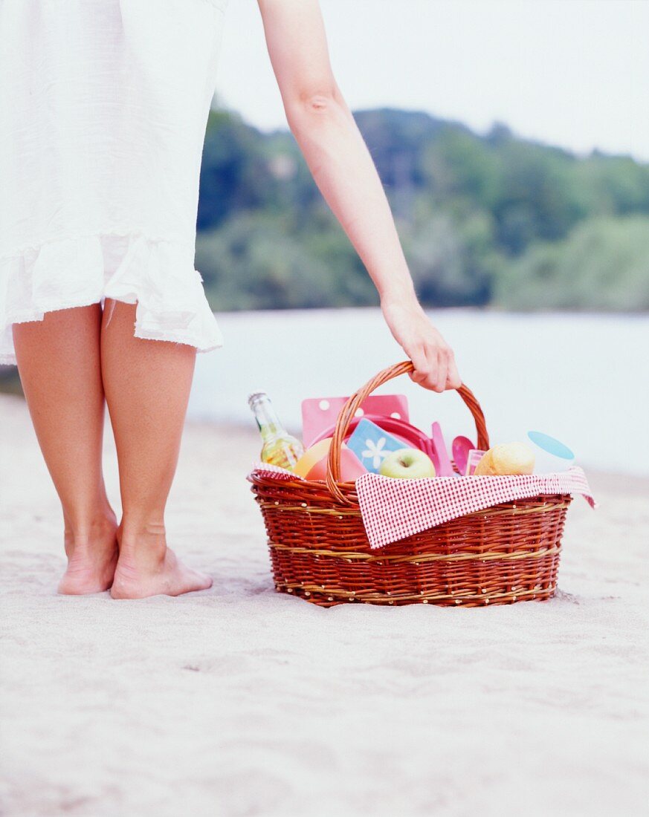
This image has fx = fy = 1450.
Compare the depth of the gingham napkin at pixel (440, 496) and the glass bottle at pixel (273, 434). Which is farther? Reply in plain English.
the glass bottle

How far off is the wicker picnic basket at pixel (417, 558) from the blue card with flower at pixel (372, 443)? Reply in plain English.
0.24 metres or so.

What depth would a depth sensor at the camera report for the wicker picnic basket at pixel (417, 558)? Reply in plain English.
About 2.01 metres.

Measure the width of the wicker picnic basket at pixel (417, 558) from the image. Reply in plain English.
I'd estimate 0.42 metres.

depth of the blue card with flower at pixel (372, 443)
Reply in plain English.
The blue card with flower at pixel (372, 443) sits about 2.18 metres away.

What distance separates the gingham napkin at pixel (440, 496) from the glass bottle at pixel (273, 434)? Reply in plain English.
Straight line: 0.41 metres.

